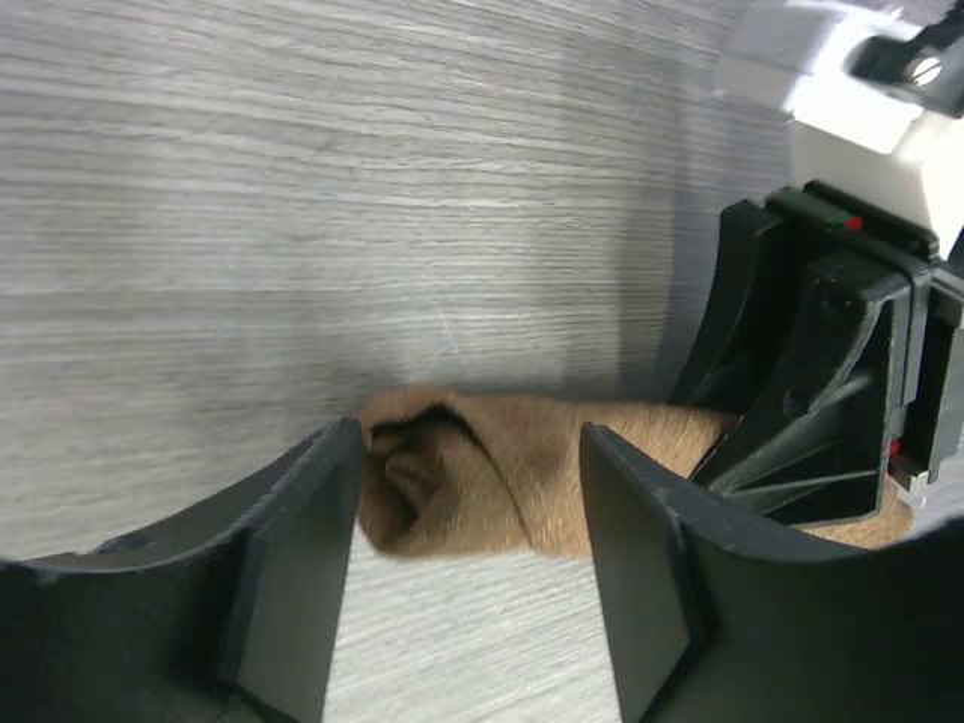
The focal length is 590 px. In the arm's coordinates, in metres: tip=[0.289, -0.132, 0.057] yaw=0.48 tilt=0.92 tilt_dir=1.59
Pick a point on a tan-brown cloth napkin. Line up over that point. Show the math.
Tan-brown cloth napkin: pixel (470, 475)
Where the gripper would land: (414, 417)
Offset right in the image: about 0.013 m
Offset up in the image: about -0.017 m
Image right, in the arm's axes = (cos(yaw), sin(yaw)) = (cos(0.48), sin(0.48)) = (0.887, 0.462)
Image up, in the arm's axes = (-sin(yaw), cos(yaw)) = (-0.462, 0.887)
Move = offset right * image right + offset up * image up = 0.013 * (0.887, 0.462) + (-0.017) * (-0.462, 0.887) = (0.019, -0.009) m
Goal = tip + move = (0.289, -0.132) + (0.019, -0.009) = (0.308, -0.141) m
Distance to move = sqrt(0.019^2 + (-0.009)^2) = 0.021 m
Lined up already (within 0.02 m)? 0.021 >= 0.02, so no
